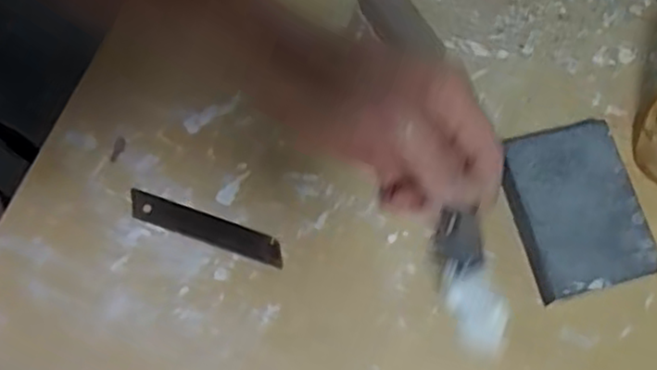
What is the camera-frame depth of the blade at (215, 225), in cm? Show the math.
Edges: (131, 201), (281, 255)
Physical size across the view ≈ 9.6 cm
Apparent size = √((281 - 131)² + (255 - 201)²) = 159 px
Focal length ≈ 710 px
Distance = focal length × physical size / apparent size = 710 × 9.6 / 159 = 42.9 cm
